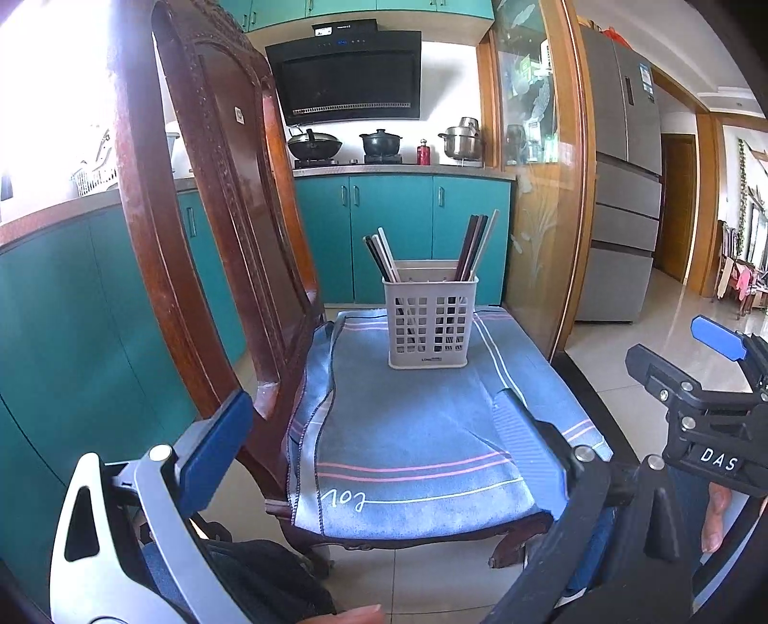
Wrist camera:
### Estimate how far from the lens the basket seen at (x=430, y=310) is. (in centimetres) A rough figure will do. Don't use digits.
forty-five centimetres

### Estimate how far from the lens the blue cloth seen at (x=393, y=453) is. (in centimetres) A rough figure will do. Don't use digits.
thirty-three centimetres

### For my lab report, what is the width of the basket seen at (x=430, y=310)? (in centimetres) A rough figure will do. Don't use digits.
fourteen centimetres

